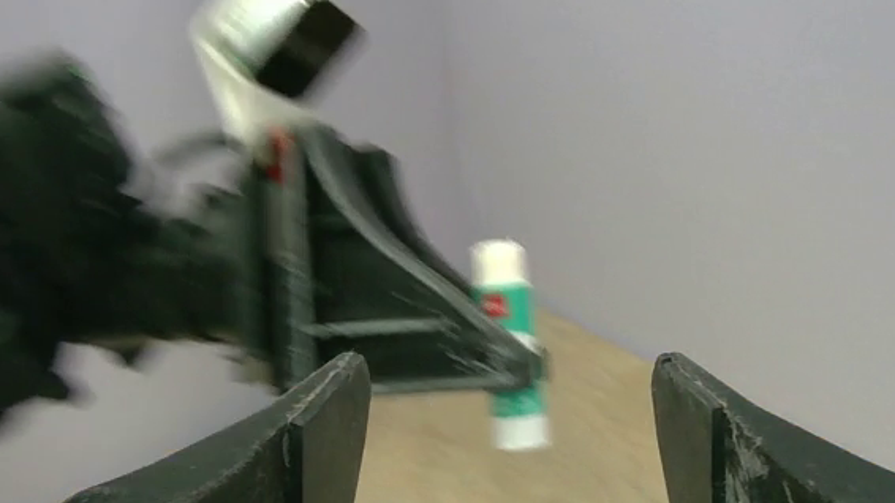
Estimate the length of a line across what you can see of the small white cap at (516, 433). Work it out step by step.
Real size ≈ 2.0 cm
Edges: (494, 436), (549, 430)
Size in the image = √((549 − 494)² + (436 − 430)²) = 55 px
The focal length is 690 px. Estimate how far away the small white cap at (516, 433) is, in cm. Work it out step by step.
Depth = focal length × real size / size in the image = 690 × 2.0 / 55 = 25.1 cm
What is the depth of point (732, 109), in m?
0.607
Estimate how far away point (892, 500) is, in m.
0.073
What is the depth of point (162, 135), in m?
0.670
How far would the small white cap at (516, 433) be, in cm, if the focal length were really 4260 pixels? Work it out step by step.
Depth = focal length × real size / size in the image = 4260 × 2.0 / 55 = 154.9 cm
